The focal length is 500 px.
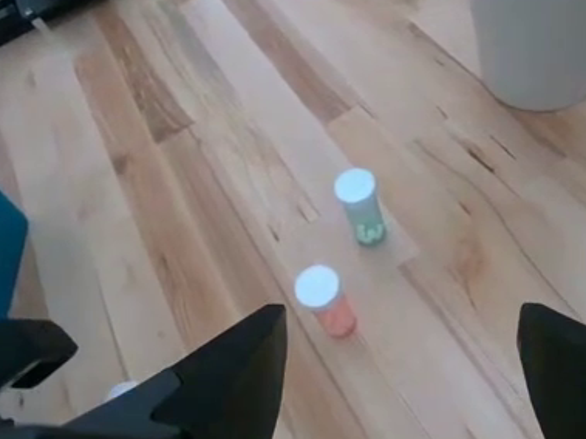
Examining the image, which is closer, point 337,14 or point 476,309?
point 476,309

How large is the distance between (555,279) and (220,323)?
0.758ft

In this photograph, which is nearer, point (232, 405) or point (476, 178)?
point (232, 405)

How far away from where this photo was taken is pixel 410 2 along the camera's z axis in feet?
1.619

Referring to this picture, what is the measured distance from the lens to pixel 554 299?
0.303 metres

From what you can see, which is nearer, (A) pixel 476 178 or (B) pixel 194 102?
(A) pixel 476 178

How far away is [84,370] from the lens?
380mm

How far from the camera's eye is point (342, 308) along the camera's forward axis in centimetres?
30.3

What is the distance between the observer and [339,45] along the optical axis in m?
0.490

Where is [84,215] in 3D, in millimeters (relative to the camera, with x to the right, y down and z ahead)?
(-178, -3, 464)

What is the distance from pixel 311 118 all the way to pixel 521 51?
0.182 meters

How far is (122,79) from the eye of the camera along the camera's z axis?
556 mm

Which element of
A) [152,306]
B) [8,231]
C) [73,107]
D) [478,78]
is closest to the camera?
[152,306]

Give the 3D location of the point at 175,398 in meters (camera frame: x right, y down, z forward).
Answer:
(-0.015, 0.024, 0.069)

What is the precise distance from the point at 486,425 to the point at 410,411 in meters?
0.045

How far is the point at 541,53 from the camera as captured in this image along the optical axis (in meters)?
0.326

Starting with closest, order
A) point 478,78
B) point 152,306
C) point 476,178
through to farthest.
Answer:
point 476,178, point 152,306, point 478,78

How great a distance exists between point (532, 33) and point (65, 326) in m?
0.395

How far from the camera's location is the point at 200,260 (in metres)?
0.401

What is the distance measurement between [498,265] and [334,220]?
124mm

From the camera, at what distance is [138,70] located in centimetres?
55.7

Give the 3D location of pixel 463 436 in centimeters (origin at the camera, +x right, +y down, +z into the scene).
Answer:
(9.8, 12.6, 27.9)

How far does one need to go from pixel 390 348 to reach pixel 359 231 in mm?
84
